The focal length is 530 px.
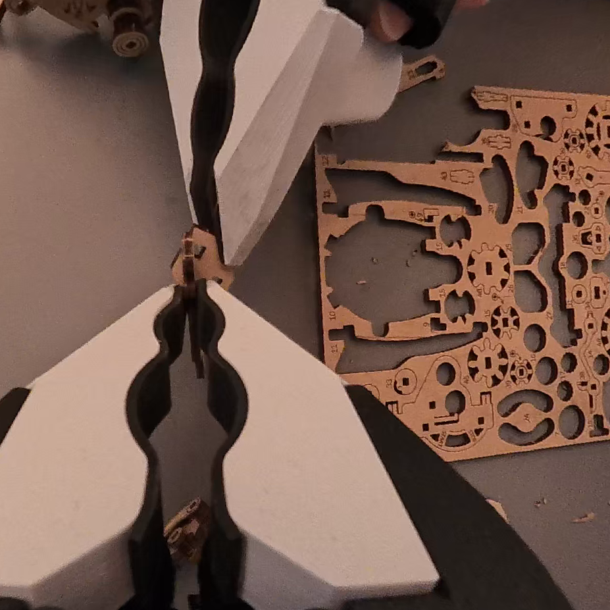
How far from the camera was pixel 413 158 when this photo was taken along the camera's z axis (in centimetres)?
25.2

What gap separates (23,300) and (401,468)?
148mm

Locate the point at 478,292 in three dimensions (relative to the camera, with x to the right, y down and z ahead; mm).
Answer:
(72, -4, 259)

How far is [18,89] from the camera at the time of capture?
0.582ft

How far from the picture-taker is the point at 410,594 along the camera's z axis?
6.5cm

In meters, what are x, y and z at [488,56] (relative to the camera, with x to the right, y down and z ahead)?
(0.078, -0.113, 0.274)

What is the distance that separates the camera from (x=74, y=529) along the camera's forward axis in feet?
0.210

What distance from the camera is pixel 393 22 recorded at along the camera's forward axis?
149 mm

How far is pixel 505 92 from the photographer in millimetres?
272

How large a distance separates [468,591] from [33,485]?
2.30 inches

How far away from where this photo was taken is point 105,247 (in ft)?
0.616

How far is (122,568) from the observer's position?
0.213 feet

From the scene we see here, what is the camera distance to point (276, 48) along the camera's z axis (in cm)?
12.6

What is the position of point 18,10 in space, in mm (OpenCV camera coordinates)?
(-97, -98, 167)
